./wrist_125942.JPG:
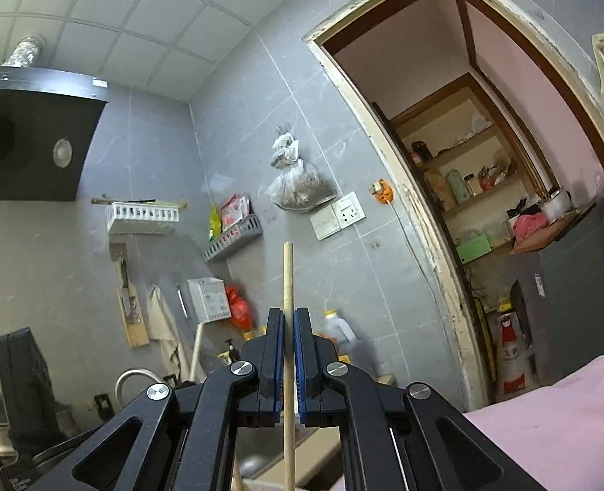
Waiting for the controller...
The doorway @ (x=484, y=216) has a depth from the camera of 1.57m.
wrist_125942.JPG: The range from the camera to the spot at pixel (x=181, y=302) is 0.85m.
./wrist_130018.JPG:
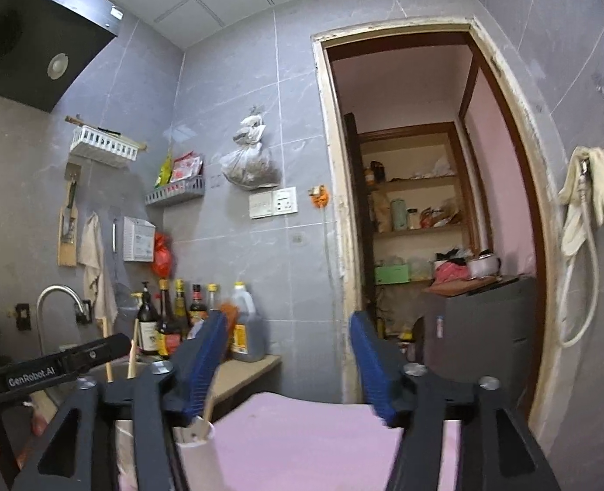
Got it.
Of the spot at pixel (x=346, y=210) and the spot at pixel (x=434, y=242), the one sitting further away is the spot at pixel (x=434, y=242).
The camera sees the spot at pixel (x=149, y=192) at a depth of 0.97m.
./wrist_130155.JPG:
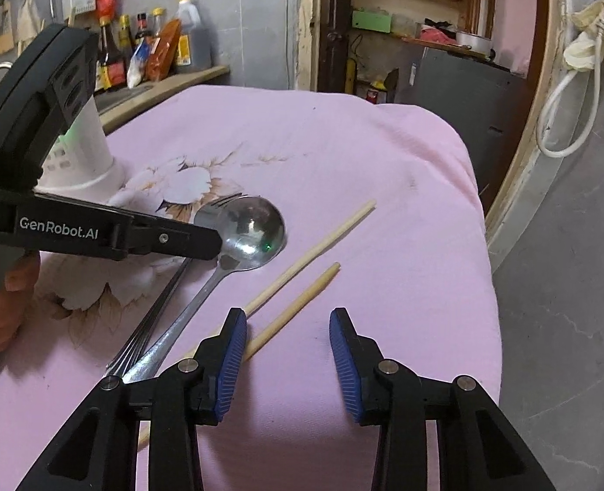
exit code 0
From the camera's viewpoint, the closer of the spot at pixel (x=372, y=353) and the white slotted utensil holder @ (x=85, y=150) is the spot at pixel (x=372, y=353).
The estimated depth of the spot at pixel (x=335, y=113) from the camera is 0.31m.
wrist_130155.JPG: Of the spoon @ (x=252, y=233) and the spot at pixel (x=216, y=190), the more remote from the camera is the spot at pixel (x=216, y=190).
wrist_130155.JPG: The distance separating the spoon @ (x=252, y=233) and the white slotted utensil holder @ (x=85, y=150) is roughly 0.18m.
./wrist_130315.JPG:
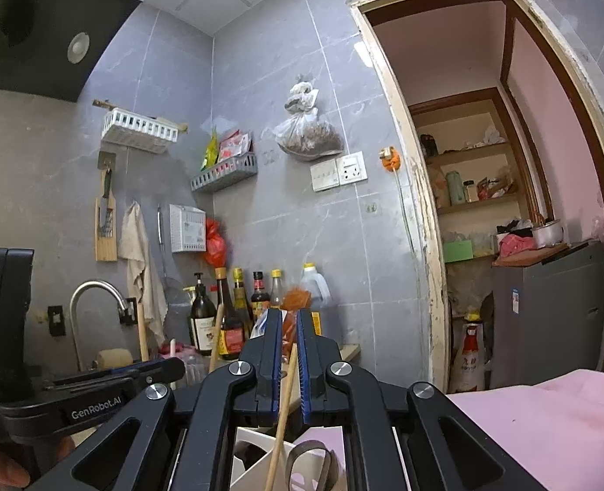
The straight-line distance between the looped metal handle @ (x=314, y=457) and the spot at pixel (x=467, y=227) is 1.93m.
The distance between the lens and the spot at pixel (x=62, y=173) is 0.51m.
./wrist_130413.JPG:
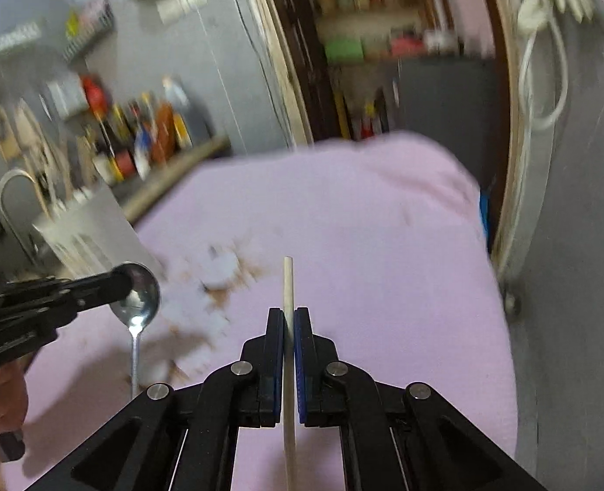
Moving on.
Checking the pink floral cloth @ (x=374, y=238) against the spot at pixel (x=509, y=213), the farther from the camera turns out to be the spot at pixel (x=509, y=213).
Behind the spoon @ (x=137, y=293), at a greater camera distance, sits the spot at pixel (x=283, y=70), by 0.47m.
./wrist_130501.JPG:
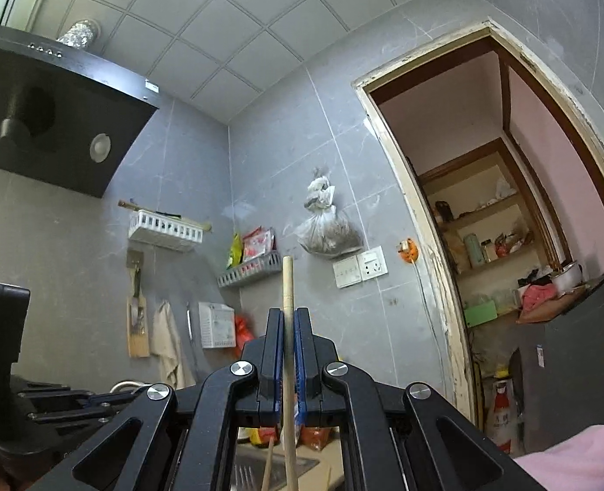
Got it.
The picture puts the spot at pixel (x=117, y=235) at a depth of 0.72m.
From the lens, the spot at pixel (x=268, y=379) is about 0.08m away.
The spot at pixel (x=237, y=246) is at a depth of 1.02m.
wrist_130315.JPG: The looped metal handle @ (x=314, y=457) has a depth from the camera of 0.13m.
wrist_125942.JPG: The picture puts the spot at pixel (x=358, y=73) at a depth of 1.59m.
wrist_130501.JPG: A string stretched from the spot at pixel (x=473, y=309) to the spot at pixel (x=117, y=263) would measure 1.90m.
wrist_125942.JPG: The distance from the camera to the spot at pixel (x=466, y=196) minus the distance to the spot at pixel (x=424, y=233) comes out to 0.95m.
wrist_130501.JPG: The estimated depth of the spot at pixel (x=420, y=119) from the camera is 1.68m.
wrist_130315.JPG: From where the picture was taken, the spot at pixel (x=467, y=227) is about 1.65m away.
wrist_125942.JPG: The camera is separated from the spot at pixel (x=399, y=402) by 0.06m.
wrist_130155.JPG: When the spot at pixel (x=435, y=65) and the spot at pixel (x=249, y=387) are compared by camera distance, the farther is the spot at pixel (x=435, y=65).
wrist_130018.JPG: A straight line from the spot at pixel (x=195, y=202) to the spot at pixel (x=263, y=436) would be 0.87m long.
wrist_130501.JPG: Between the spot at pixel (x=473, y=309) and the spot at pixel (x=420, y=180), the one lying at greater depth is the spot at pixel (x=420, y=180).
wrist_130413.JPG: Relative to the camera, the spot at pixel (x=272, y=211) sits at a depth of 0.32m.
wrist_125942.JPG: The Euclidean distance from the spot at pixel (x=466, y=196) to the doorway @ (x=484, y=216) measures 0.19m.
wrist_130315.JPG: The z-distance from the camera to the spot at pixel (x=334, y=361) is 0.09m.
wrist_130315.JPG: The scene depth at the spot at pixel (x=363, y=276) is 0.72m.
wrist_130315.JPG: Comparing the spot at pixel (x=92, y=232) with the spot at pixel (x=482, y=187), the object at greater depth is the spot at pixel (x=482, y=187).
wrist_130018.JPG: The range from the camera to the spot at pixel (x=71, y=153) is 0.61m.
